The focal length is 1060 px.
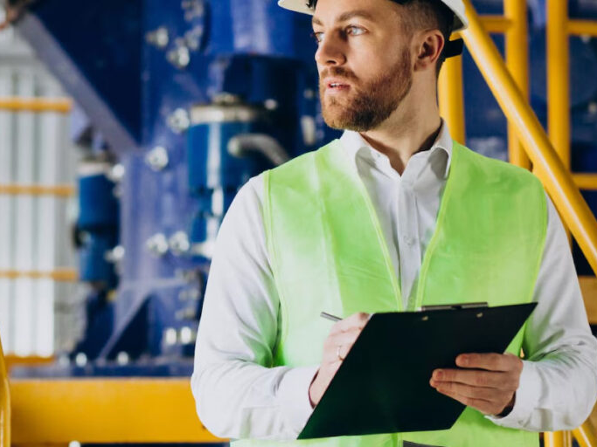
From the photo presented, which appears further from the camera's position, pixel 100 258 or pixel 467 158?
pixel 100 258

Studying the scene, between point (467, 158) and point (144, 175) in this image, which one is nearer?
point (467, 158)

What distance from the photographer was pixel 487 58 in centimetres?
293

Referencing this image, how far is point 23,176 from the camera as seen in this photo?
51.5 ft

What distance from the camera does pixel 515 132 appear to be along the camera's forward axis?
2.99 metres

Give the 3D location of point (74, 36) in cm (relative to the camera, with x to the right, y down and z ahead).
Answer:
(-122, -102, 571)

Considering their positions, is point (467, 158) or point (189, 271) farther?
point (189, 271)

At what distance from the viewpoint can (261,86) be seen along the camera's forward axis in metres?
4.69

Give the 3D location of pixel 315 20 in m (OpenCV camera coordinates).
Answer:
(0.03, -0.39, 2.05)

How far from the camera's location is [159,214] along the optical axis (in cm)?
540

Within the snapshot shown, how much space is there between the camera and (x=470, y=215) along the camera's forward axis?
2105 millimetres

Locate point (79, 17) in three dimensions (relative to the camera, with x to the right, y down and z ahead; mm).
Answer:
(-1189, -1126, 5715)

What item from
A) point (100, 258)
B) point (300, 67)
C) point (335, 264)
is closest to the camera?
point (335, 264)

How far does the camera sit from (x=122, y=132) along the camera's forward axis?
5623 millimetres

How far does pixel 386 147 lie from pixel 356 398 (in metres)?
0.55

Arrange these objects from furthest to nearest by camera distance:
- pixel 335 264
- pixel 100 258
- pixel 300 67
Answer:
pixel 100 258 > pixel 300 67 > pixel 335 264

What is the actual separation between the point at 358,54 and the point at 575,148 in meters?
2.64

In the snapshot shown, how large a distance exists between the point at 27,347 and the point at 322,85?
14.0 meters

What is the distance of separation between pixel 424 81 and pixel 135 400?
1400 mm

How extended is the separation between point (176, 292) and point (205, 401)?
129 inches

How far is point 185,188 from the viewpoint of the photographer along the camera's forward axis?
530cm

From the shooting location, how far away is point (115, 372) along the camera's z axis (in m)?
4.76

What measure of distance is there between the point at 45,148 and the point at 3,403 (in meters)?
14.0
